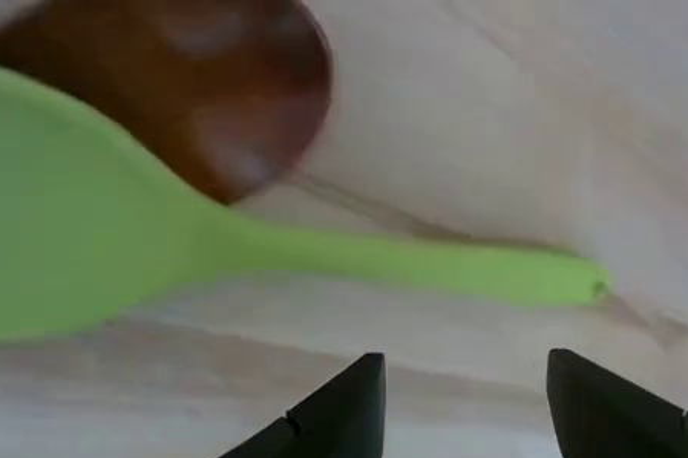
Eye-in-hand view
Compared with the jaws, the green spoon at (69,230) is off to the left.
